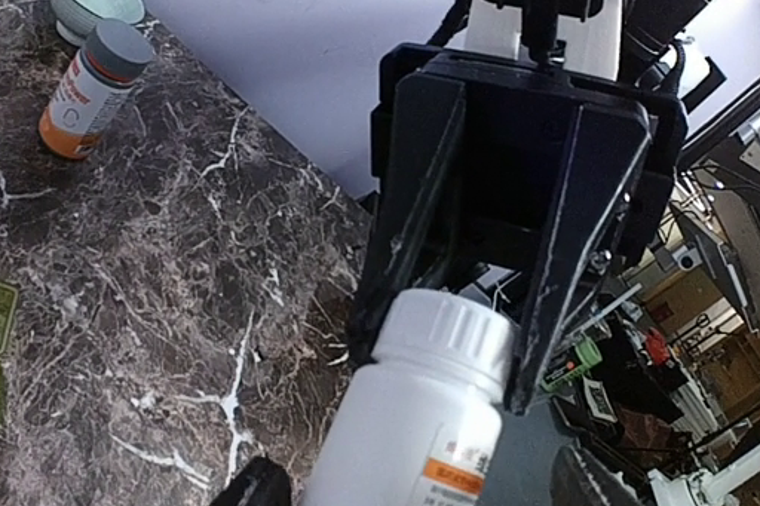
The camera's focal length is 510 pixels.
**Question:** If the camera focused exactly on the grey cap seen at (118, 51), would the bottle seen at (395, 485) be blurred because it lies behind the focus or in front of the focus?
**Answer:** In front of the focus.

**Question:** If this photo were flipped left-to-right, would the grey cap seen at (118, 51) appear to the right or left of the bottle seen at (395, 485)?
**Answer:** Right.

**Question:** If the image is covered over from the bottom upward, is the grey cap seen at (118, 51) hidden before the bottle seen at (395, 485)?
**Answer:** No.

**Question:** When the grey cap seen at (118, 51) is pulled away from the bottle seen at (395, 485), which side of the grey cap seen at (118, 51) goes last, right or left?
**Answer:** Right.

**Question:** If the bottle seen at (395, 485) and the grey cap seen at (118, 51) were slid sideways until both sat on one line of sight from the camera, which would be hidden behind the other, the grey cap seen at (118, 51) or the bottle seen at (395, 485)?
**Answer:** The grey cap.

